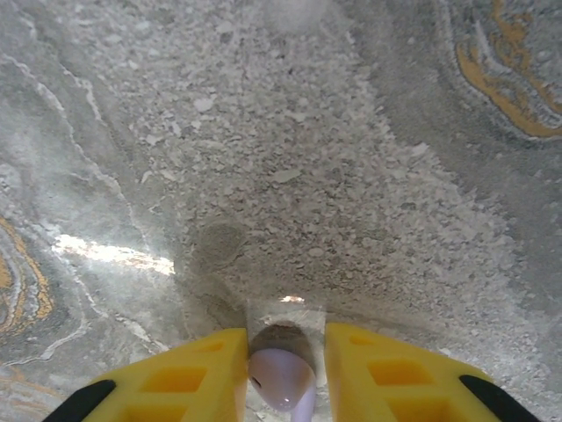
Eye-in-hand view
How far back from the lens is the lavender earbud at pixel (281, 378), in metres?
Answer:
The camera is 0.089 m from the lavender earbud at pixel (281, 378).
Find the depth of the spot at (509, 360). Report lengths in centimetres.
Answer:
Looks like 9.6 cm.
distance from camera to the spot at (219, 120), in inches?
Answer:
Roughly 2.9 in from the viewpoint.
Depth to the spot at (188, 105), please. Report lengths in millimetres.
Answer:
The depth is 71 mm.
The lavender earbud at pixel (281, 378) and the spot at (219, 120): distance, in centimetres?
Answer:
6.6 cm or so.
